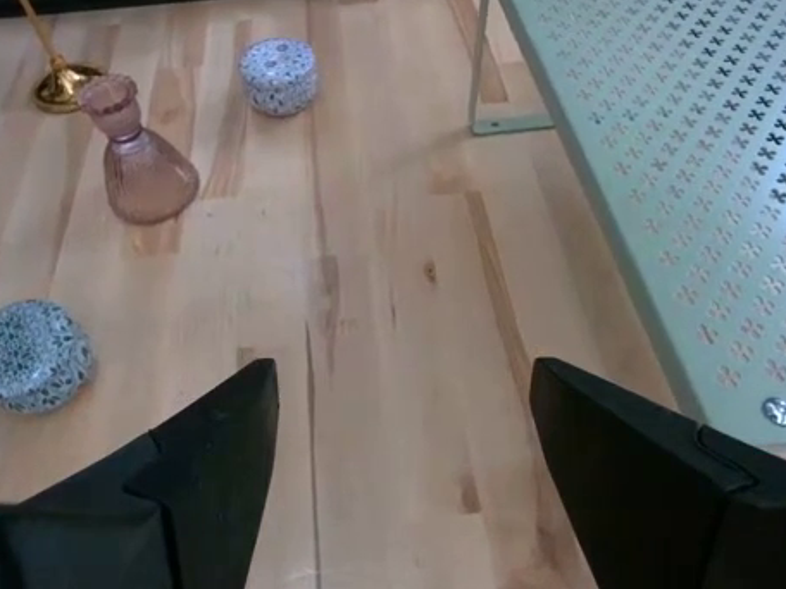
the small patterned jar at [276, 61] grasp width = 6 cm
